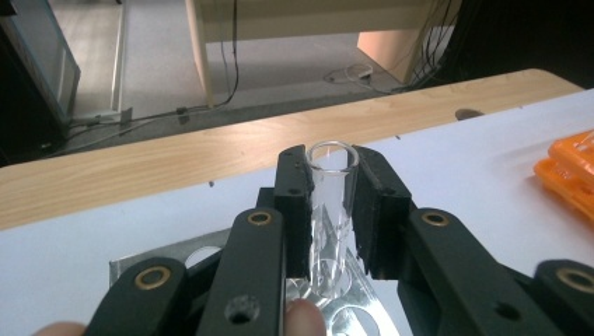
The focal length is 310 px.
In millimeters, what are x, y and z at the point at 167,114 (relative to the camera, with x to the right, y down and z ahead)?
(-627, -262, 1471)

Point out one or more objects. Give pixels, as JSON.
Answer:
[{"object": "clear glass test tube", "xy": [331, 203]}]

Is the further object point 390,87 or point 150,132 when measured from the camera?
point 390,87

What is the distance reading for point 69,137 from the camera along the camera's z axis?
127.5cm

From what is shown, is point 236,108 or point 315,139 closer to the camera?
point 315,139

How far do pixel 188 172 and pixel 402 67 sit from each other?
69.37 inches

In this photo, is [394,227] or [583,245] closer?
[394,227]

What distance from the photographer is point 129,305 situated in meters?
0.052

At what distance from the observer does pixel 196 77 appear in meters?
1.759

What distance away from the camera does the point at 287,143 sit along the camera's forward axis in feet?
1.116

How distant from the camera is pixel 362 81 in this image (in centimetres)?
182.6

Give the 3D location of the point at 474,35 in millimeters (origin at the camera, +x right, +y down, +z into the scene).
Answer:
(739, -551, 1256)

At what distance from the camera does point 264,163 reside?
315 millimetres

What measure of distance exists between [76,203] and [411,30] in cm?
179.4

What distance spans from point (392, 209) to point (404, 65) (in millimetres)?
1893

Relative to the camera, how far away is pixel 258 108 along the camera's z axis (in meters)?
1.552

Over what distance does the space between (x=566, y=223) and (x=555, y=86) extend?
1.142 ft

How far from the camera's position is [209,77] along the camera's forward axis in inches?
57.89
